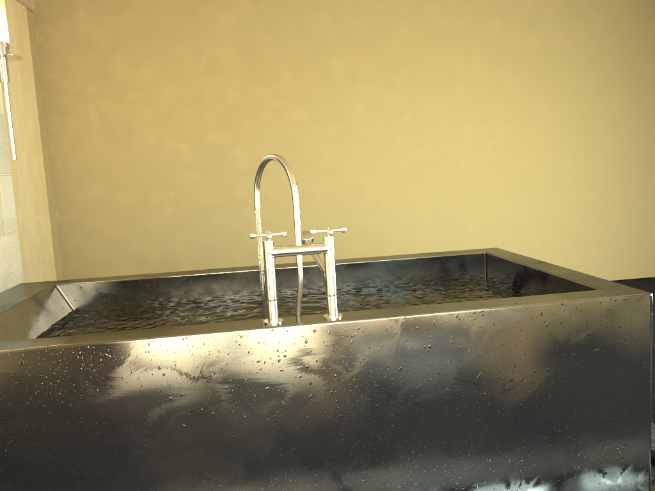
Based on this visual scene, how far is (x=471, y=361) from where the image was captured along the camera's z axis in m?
1.58

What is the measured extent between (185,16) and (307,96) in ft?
3.83

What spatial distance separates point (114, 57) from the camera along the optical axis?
4.53 metres

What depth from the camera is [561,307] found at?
1.60 meters

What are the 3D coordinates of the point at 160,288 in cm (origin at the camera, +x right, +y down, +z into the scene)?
(-71, 22, 241)

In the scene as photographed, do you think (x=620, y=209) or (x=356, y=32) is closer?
(x=356, y=32)

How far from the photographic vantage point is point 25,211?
3.97 meters

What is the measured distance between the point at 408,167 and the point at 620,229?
209cm

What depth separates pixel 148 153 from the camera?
4.65 meters

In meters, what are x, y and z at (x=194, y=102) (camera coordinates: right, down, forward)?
(-1.09, -1.10, 4.65)

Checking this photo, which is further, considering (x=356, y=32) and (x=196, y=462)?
(x=356, y=32)

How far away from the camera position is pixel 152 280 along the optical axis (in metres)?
2.40

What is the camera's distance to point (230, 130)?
4705mm

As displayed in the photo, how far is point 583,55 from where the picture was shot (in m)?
5.02

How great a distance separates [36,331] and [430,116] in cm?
375

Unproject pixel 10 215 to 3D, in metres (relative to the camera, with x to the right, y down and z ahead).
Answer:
(-1.66, -0.11, 2.97)

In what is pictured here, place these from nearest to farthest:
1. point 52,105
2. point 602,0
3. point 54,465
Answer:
point 54,465
point 52,105
point 602,0

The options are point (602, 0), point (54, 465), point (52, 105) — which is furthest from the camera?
point (602, 0)

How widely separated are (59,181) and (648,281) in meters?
5.19

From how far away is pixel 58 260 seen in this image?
459 cm

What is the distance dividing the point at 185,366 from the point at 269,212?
338cm

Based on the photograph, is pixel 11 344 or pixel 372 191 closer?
pixel 11 344

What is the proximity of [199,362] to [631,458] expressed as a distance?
4.23 ft
